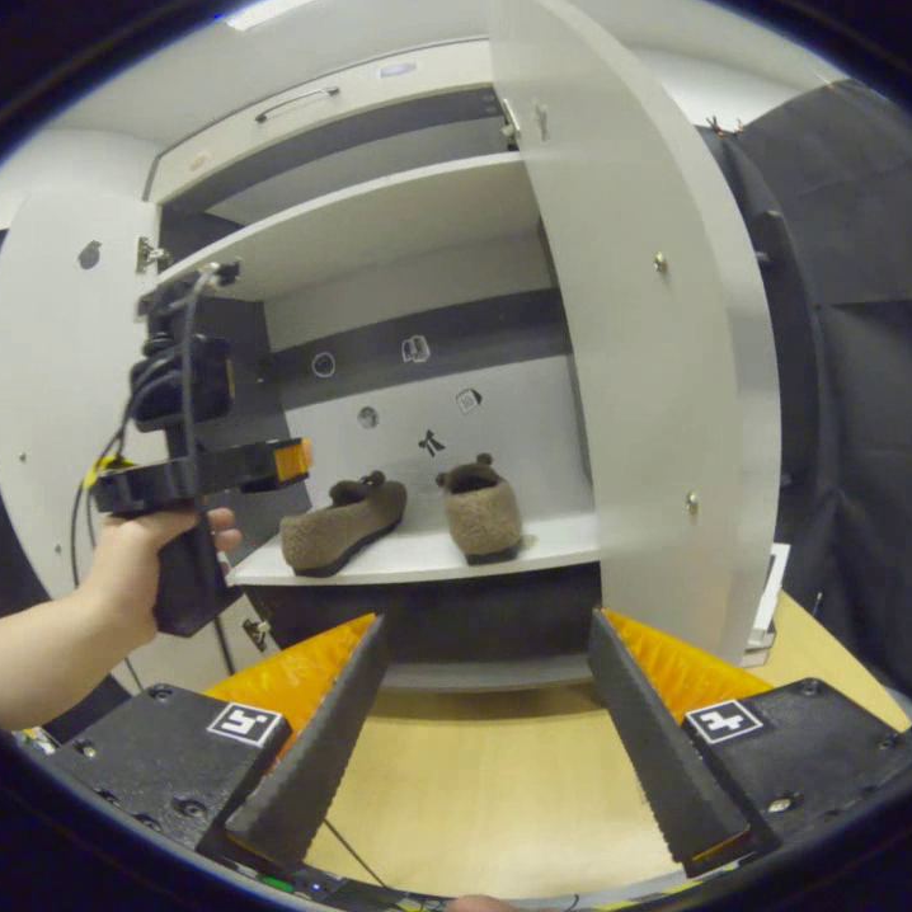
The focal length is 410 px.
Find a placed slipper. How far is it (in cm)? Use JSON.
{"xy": [482, 503], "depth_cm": 37.5}
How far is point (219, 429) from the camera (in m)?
0.495
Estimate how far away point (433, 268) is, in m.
0.618
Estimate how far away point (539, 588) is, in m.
0.645
